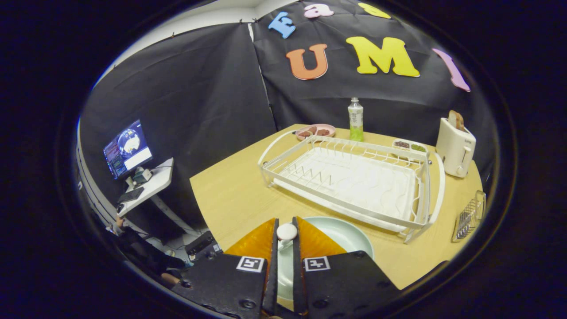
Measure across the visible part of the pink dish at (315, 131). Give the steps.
Actual size ≈ 22.8 cm
Edge pixels: (294, 134), (335, 129)
Size in the image = sqrt((335 - 294)^2 + (134 - 129)^2) = 41 px
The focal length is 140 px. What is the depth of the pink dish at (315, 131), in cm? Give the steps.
Depth = focal length * actual size / size in the image = 140 * 22.8 / 41 = 77.9 cm
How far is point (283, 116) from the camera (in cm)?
104.3
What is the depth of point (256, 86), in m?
0.897
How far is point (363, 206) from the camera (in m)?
0.267
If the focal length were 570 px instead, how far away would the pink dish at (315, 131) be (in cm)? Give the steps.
Depth = focal length * actual size / size in the image = 570 * 22.8 / 41 = 317.0 cm
